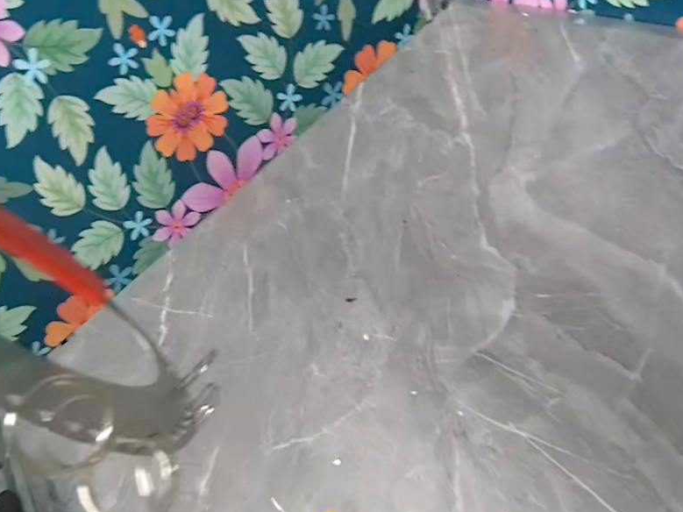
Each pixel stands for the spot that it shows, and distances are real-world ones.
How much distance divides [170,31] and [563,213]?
47.1 centimetres

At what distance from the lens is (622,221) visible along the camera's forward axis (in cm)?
46.2

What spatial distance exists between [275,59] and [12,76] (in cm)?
30.7

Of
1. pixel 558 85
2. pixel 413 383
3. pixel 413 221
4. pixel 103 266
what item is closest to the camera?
pixel 413 383

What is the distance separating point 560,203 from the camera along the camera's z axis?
19.59 inches

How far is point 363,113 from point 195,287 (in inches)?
10.80

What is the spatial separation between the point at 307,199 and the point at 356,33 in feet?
0.962

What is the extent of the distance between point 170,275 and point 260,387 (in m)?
0.221

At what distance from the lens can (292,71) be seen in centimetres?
79.1

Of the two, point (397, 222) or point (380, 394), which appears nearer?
point (380, 394)

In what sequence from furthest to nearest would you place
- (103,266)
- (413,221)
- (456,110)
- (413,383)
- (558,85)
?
(103,266) → (456,110) → (558,85) → (413,221) → (413,383)

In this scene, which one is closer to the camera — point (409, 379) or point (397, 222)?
point (409, 379)

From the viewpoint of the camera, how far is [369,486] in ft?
1.291

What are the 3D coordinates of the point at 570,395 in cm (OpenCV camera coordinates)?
(14.9, 8.7, 38.3)

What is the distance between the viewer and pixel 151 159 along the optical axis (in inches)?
28.53

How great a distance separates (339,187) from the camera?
25.06 inches

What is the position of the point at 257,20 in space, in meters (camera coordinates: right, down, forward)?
(-0.102, -0.265, 0.741)

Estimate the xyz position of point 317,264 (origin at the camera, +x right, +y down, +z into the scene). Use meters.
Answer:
(-0.022, 0.009, 0.567)

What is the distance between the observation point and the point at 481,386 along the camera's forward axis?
1.351 ft

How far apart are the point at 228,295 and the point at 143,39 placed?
0.296 metres

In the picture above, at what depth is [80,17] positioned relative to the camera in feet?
2.075

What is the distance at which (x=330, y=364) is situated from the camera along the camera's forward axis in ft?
1.571

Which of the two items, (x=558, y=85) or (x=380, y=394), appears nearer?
(x=380, y=394)
